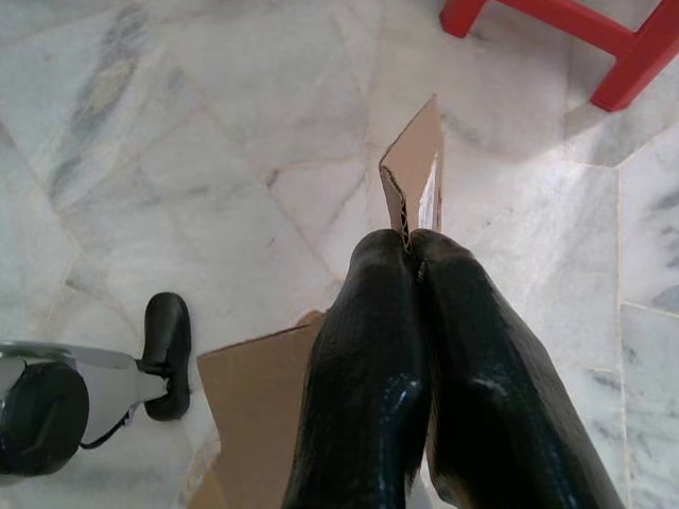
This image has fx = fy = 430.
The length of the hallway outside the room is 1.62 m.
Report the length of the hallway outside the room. The hallway outside the room is 1.62 m long.
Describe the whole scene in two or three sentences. Two glossy black gripper fingers reach in from the bottom of the view and meet around an upright piece of brown cardboard. More cardboard lies below them on a pale, grey-veined marble floor. Part of a red object with legs is at the top right, and a silver and black device is at the lower left.
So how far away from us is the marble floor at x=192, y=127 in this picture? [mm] 743 mm.
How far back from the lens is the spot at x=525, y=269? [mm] 697 mm.
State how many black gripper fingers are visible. There are two black gripper fingers.
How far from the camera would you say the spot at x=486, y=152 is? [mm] 721 mm.
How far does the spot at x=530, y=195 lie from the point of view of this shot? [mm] 711 mm.
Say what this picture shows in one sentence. It shows a black two-fingered gripper closed on a piece of brown cardboard above a marble floor.
